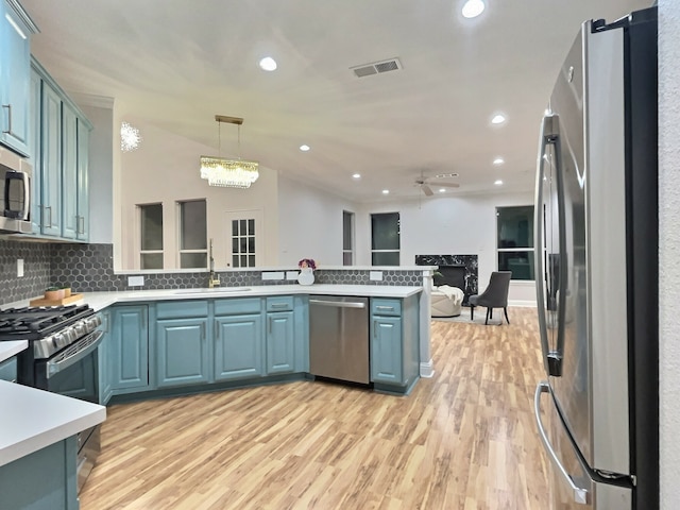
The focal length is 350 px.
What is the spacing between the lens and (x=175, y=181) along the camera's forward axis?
6.47m

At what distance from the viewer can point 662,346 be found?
67 cm

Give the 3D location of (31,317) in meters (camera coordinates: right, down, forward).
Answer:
(-1.59, 0.32, 1.80)

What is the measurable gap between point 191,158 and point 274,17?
463 centimetres

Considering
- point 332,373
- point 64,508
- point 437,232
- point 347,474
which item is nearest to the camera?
point 64,508

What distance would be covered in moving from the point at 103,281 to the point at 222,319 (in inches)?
46.9

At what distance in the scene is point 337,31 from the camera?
7.43ft

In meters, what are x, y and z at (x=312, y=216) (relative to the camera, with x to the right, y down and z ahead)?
(-0.55, -0.79, 7.14)

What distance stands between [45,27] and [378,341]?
10.7 feet

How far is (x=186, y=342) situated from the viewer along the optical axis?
9.84 ft

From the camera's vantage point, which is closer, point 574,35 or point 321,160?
point 574,35

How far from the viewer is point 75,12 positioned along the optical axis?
83.3 inches

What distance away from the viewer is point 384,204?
931 centimetres

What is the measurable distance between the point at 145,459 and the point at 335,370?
5.36 ft

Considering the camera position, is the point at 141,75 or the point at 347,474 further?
the point at 141,75

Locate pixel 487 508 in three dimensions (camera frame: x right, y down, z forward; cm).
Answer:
(71, 122, 168)

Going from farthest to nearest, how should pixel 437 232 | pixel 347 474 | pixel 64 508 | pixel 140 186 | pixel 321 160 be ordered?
pixel 437 232
pixel 140 186
pixel 321 160
pixel 347 474
pixel 64 508

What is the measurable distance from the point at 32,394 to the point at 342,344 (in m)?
2.49

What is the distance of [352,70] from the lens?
274 cm

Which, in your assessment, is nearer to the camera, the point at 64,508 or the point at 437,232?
the point at 64,508

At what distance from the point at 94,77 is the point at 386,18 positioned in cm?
240

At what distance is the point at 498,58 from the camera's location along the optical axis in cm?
254

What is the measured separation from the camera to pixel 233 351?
10.3 ft
